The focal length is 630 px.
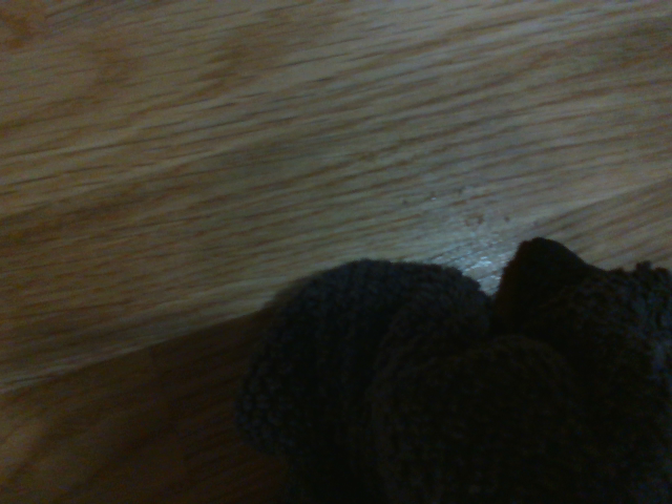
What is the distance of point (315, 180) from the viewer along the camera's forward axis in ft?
0.647

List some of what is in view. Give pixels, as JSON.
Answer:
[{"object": "spill", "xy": [473, 217]}]

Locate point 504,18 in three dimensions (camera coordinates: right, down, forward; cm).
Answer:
(5.4, -7.4, 20.7)

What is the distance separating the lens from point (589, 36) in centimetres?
20.9

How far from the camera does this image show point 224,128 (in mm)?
196

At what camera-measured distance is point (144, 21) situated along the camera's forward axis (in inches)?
7.77

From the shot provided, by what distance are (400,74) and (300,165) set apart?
43 mm

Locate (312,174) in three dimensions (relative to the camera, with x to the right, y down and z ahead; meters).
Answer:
(-0.008, -0.022, 0.197)

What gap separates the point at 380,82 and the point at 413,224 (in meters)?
0.046

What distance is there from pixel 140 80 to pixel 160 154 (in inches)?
0.93

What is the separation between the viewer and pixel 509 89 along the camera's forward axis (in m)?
0.205

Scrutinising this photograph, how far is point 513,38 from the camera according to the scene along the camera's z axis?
0.678ft

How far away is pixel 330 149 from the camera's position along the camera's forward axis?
0.199 m

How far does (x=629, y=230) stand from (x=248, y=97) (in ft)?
0.418

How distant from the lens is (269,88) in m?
0.199
